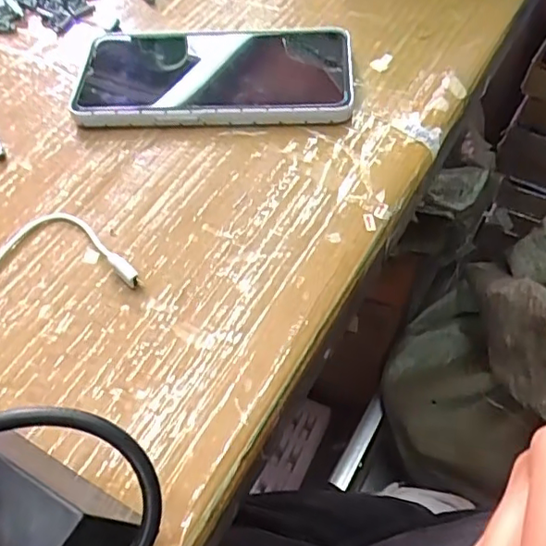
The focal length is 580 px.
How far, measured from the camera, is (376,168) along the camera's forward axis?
0.312 metres

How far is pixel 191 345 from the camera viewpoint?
25.8cm

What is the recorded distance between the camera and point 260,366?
0.824 ft

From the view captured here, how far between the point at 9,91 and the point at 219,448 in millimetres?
273

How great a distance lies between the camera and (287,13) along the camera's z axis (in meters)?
0.403

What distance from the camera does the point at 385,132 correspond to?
0.326 meters

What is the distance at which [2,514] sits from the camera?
6.73 inches

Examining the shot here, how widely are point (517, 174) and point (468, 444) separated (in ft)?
1.571

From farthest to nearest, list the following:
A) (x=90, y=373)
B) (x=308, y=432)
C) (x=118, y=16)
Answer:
(x=308, y=432) > (x=118, y=16) > (x=90, y=373)

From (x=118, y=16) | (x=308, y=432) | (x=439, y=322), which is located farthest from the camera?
(x=308, y=432)

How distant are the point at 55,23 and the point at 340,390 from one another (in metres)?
0.748

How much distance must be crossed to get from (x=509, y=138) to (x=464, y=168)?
223 mm

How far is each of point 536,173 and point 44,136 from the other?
2.691 feet

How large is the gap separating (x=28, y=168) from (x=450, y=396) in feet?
1.947

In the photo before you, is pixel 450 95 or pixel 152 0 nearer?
pixel 450 95

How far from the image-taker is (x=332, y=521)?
1.610ft

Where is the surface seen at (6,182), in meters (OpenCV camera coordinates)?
(-0.150, -0.051, 0.323)

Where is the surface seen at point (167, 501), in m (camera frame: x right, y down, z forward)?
(-0.040, 0.087, 0.221)

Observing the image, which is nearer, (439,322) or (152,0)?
(152,0)

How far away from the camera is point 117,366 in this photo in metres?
0.254

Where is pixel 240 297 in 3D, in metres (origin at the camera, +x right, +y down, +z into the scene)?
(-0.015, 0.011, 0.269)

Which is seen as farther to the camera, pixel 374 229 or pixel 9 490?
pixel 374 229

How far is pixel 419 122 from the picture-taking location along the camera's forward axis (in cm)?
32.9
